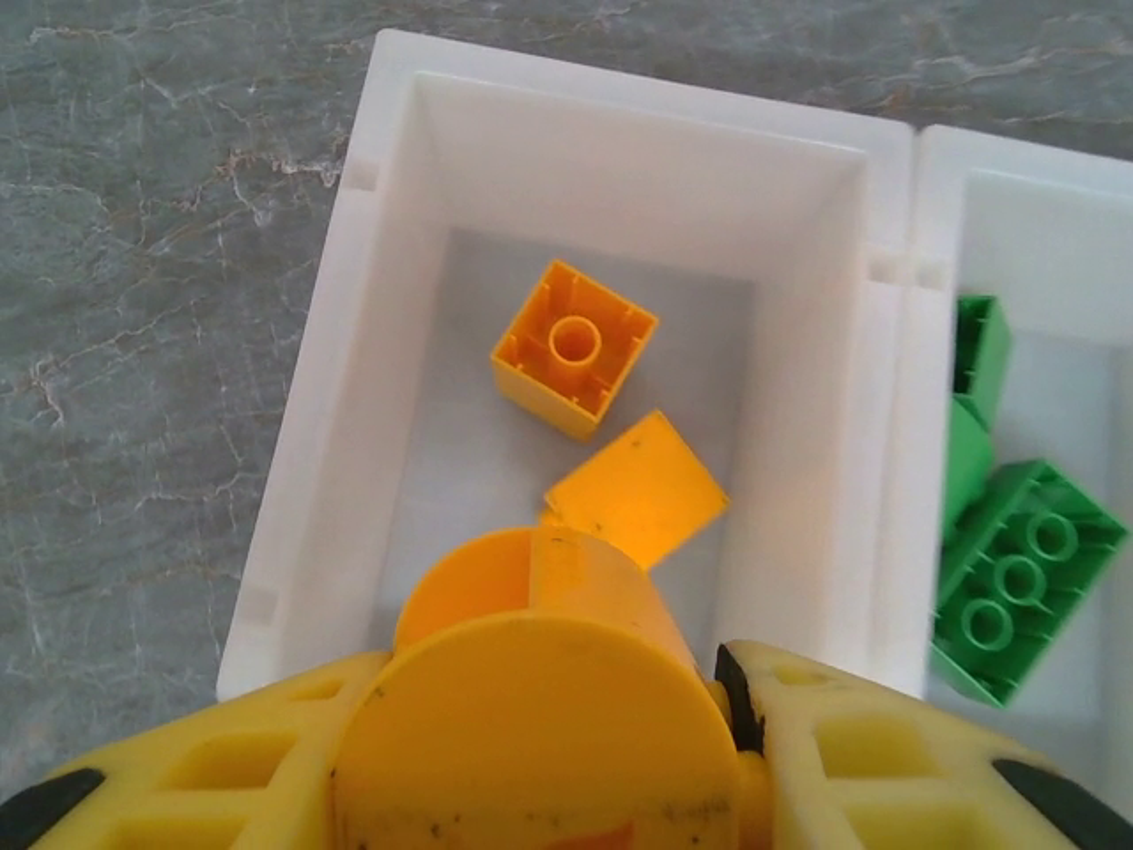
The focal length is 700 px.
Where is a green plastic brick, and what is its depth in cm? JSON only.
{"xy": [1032, 548], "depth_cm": 19.2}
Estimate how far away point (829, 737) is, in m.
0.066
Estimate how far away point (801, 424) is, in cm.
16.0
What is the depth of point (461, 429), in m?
0.213
